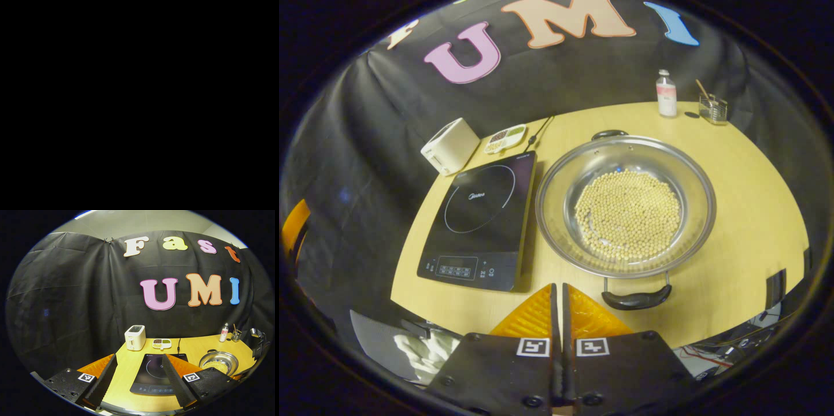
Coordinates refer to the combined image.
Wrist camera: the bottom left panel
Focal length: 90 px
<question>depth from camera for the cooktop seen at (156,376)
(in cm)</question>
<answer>32.0 cm</answer>
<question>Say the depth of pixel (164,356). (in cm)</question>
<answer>13.4 cm</answer>
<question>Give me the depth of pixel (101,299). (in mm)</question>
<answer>763 mm</answer>
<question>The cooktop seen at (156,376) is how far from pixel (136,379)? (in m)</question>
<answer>0.093 m</answer>
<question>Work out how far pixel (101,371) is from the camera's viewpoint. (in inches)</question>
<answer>3.2 in</answer>
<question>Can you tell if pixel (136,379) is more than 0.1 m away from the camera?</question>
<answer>yes</answer>
